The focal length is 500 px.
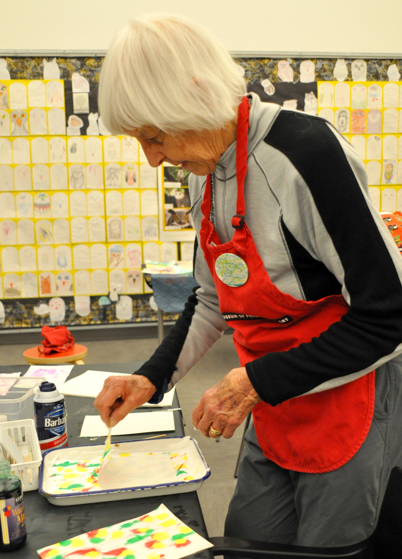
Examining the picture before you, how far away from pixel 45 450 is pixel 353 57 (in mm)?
4707

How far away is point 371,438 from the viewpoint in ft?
2.90

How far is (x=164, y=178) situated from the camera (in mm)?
4719

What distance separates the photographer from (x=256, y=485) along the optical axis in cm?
106

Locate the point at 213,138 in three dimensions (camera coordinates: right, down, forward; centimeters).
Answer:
(2, -26, 93)

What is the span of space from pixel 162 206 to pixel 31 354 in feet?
7.08

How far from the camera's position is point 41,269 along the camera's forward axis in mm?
4699

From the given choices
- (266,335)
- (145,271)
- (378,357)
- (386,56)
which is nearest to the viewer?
(378,357)

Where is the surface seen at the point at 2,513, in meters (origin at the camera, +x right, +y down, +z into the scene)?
(-0.30, 0.35, 0.75)

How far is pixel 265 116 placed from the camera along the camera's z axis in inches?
36.4

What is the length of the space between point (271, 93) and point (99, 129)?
5.33 ft

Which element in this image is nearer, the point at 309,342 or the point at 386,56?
the point at 309,342

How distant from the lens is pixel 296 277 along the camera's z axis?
0.89m

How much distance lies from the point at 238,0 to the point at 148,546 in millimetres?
4816

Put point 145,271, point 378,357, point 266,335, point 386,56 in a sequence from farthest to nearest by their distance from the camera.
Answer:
point 386,56, point 145,271, point 266,335, point 378,357

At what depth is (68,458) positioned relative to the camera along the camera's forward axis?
3.44 ft

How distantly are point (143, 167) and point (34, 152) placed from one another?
0.98 m

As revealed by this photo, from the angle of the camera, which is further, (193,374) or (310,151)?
(193,374)

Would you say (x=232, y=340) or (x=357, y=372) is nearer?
(x=357, y=372)

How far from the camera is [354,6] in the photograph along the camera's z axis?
15.4 feet

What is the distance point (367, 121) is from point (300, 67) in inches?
31.9

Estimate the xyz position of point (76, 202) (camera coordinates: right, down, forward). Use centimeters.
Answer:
(-115, -71, 467)

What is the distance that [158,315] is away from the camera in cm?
401
